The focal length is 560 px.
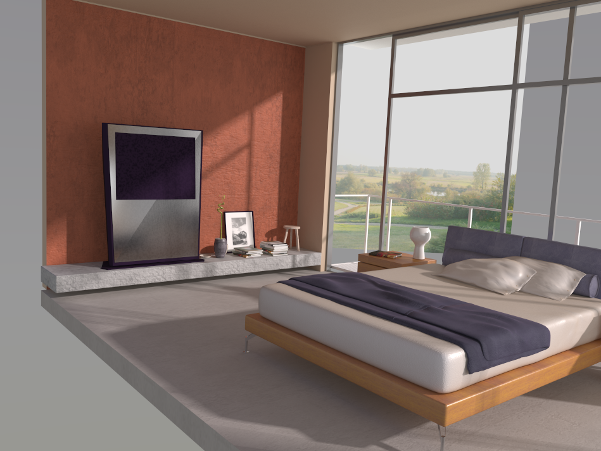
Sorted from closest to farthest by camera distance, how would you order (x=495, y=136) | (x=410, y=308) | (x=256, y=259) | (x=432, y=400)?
(x=432, y=400) → (x=410, y=308) → (x=256, y=259) → (x=495, y=136)

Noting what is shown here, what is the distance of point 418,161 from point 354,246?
183 inches

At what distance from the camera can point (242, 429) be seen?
3264mm

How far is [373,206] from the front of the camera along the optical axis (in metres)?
24.8

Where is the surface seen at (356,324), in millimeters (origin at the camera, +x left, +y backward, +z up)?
(-356, -3597, -634)

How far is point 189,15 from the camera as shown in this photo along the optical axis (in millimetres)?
6493

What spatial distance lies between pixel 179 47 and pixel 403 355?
503 cm

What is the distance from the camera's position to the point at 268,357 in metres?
4.45

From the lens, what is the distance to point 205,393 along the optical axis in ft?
12.2

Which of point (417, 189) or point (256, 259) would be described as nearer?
point (256, 259)

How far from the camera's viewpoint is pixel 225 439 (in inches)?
124

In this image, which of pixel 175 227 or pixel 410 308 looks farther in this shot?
pixel 175 227

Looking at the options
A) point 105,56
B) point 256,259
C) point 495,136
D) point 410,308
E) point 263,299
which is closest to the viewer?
point 410,308

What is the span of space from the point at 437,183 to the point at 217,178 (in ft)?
61.3

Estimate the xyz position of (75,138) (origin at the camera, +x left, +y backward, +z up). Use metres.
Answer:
(2.49, -6.20, 0.96)

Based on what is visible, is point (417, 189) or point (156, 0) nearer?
point (156, 0)

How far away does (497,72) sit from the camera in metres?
24.0

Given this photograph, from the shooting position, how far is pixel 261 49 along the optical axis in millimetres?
7554

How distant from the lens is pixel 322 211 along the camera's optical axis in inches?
309

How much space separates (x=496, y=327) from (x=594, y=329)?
4.12ft

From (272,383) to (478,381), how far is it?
1407 millimetres

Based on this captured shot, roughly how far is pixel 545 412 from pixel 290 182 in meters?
5.11

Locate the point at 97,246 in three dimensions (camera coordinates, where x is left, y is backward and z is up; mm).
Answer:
(2353, -6497, -246)
